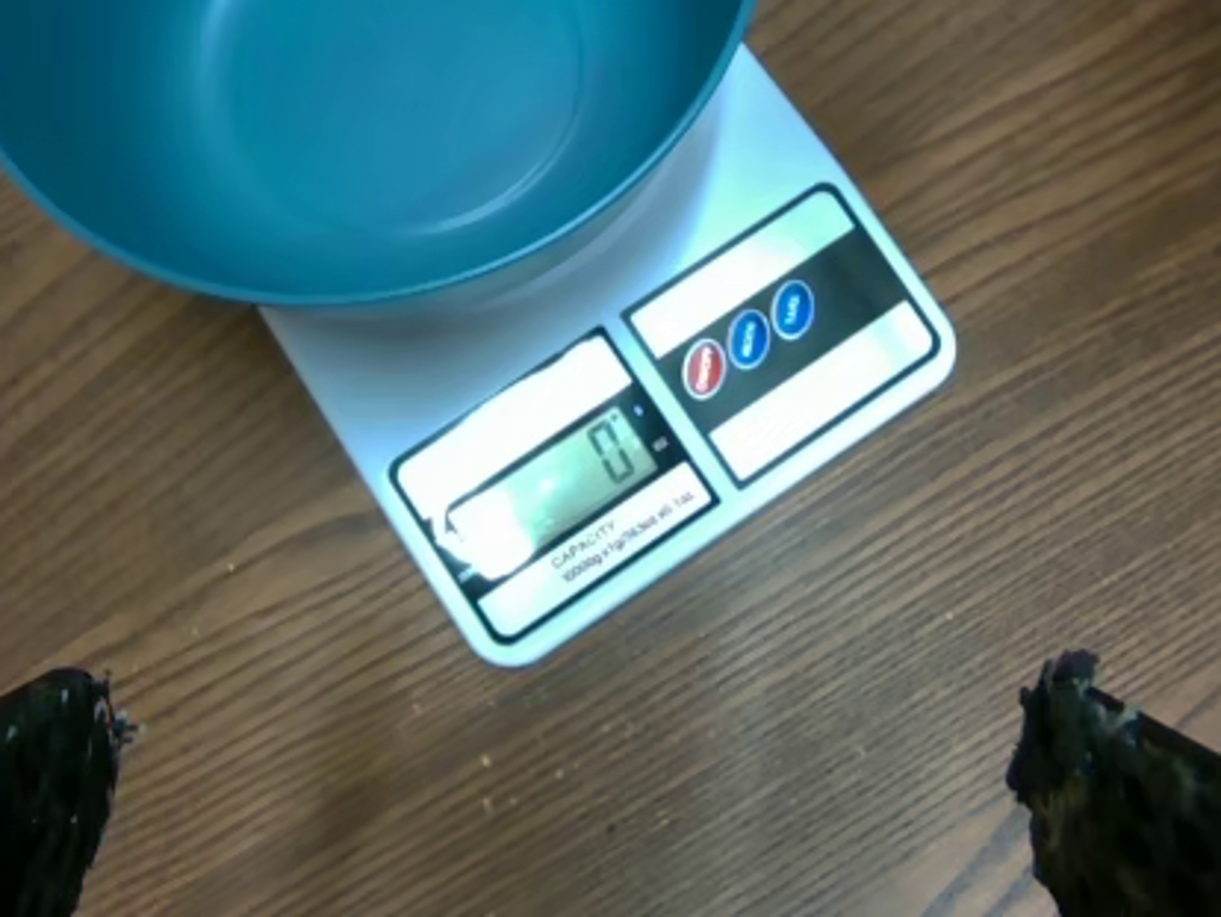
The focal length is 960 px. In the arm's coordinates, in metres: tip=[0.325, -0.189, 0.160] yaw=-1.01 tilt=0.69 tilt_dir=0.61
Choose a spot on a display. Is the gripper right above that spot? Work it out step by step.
Display: pixel (594, 464)
Where the gripper would land: (602, 661)
Error right in the image ≈ -0.002 m
Error up in the image ≈ 0.050 m
Image right, in the arm's axes = (cos(yaw), sin(yaw)) = (cos(-1.01), sin(-1.01)) = (0.532, -0.847)
Image up, in the arm's axes = (-sin(yaw), cos(yaw)) = (0.847, 0.532)
Move = error right × image right + error up × image up = -0.002 × (0.532, -0.847) + 0.050 × (0.847, 0.532) = (0.041, 0.028) m
Target = tip + move = (0.325, -0.189) + (0.041, 0.028) = (0.366, -0.161) m
Distance to move = √(0.041² + 0.028²) = 0.050 m
Lined up (within 0.02 m)? 0.050 ≥ 0.02, so no
